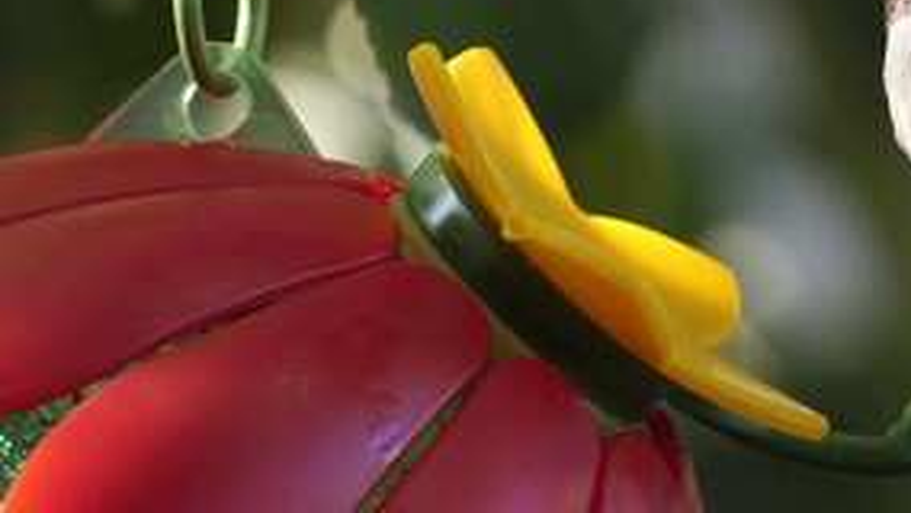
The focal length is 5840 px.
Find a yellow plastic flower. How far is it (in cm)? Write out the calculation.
Location: (598, 248)
Edge pixels: (412, 59), (822, 437)
Span in pixels = √((822 − 412)² + (437 − 59)²) = 558 px
Actual span ≈ 5.7 cm
Distance = focal length × actual span / span in pixels = 5840 × 5.7 / 558 = 59.7 cm
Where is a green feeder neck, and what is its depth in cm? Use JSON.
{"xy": [636, 383], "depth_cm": 61.3}
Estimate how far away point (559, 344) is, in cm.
61.0
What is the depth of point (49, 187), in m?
0.604
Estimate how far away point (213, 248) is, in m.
0.596
